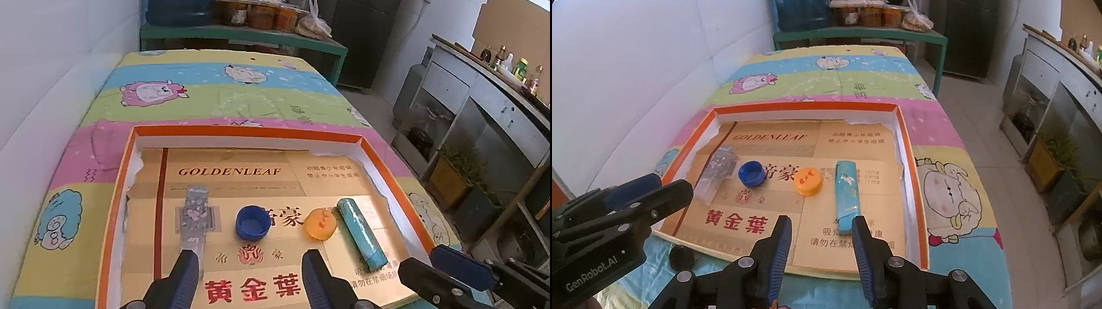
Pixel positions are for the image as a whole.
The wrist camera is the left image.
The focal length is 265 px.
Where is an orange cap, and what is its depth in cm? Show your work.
Position in the image: (320, 225)
Endpoints: (308, 214), (333, 233)
Span in pixels = √((333 − 308)² + (233 − 214)²) = 31 px
Physical span ≈ 2.9 cm
Distance from the camera = focal length × physical span / span in pixels = 265 × 2.9 / 31 = 24.8 cm
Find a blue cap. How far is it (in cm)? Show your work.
Position in the image: (253, 223)
Endpoints: (254, 205), (254, 242)
Span in pixels = 242 − 205 = 37 px
Physical span ≈ 3.3 cm
Distance from the camera = focal length × physical span / span in pixels = 265 × 3.3 / 37 = 23.6 cm
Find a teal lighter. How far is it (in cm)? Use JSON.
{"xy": [361, 234], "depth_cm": 24.0}
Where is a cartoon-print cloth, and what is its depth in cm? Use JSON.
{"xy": [212, 89], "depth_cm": 43.8}
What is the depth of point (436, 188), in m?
1.158
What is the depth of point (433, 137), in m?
1.253
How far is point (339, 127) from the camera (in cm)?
41.7
